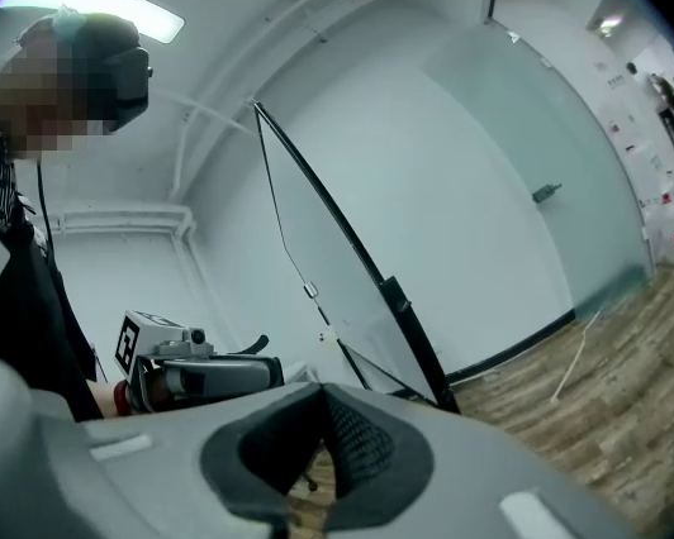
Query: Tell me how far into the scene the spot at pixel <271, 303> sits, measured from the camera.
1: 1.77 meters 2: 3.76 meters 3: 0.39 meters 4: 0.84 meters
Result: 1
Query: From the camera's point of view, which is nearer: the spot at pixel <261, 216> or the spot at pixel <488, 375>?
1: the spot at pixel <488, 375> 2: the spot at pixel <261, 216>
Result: 1
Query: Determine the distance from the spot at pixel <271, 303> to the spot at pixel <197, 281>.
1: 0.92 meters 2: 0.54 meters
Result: 1
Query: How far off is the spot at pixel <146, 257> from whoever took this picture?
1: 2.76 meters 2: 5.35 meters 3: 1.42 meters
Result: 3
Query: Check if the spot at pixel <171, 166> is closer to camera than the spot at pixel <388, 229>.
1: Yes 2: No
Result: 2
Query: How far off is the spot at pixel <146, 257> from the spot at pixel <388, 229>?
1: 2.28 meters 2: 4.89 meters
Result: 1
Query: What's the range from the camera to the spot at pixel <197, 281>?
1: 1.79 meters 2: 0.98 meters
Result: 1
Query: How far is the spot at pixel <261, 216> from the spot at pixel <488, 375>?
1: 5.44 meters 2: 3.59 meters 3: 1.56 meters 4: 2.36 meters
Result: 4
